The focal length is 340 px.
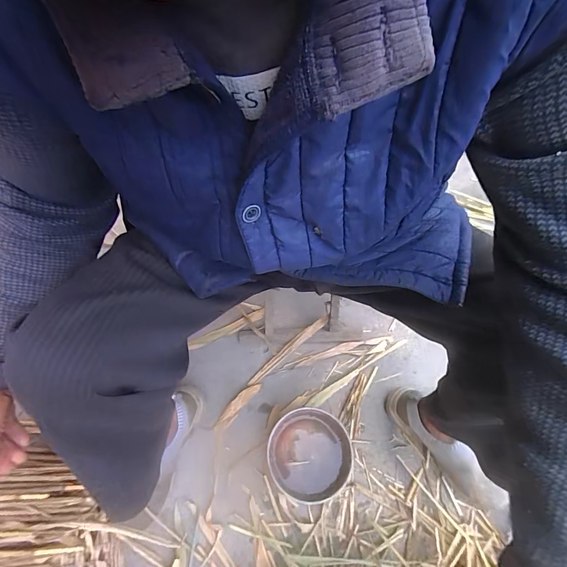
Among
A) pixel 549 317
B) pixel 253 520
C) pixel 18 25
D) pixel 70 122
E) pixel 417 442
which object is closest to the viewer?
pixel 18 25

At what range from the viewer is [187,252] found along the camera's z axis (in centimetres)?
36.4

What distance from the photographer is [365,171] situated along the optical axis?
0.769 feet

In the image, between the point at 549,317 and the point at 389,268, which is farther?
the point at 389,268

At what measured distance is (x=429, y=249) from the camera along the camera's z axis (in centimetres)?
39.5

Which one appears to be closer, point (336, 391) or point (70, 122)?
point (70, 122)

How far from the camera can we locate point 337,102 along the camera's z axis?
0.507 ft

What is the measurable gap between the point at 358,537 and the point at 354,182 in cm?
67.8

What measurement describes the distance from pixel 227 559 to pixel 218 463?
16.0 centimetres

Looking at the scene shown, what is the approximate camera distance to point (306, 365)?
2.667ft

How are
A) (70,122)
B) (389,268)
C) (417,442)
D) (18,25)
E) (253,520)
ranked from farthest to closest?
1. (417,442)
2. (253,520)
3. (389,268)
4. (70,122)
5. (18,25)

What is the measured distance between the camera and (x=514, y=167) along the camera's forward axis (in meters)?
0.216

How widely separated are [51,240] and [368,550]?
0.726 metres

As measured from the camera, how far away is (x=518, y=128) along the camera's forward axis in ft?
0.686

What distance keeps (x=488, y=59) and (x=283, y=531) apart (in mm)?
764

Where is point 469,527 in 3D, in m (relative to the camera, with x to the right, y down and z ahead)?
(0.348, 0.456, 0.635)

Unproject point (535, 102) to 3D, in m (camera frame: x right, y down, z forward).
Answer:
(0.144, -0.103, 0.194)

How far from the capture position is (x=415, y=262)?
390mm

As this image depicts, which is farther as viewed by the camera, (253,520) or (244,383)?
(244,383)

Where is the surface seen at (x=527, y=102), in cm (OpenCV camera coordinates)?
(14.2, -10.5, 19.7)

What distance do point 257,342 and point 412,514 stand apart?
46.0 cm

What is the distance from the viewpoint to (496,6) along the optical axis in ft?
0.492

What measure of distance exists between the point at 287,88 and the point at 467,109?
3.82 inches
